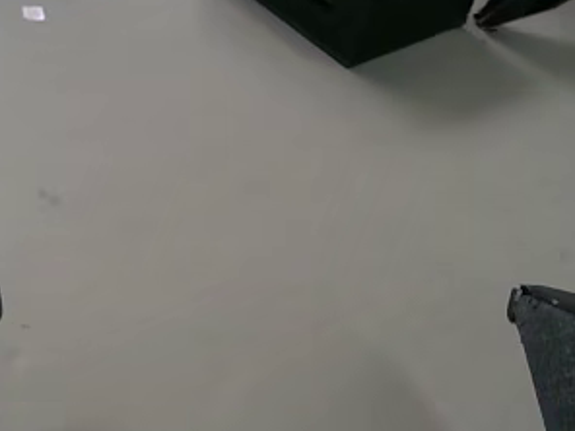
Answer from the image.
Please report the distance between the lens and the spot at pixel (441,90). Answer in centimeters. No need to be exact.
around 20 cm
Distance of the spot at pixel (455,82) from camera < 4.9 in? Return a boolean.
false
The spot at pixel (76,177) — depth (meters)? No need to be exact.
around 0.15 m
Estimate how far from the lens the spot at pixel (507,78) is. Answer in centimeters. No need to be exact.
around 21 cm
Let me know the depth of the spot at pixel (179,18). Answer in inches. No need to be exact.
around 8 in
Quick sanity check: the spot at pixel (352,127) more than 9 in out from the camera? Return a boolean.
false
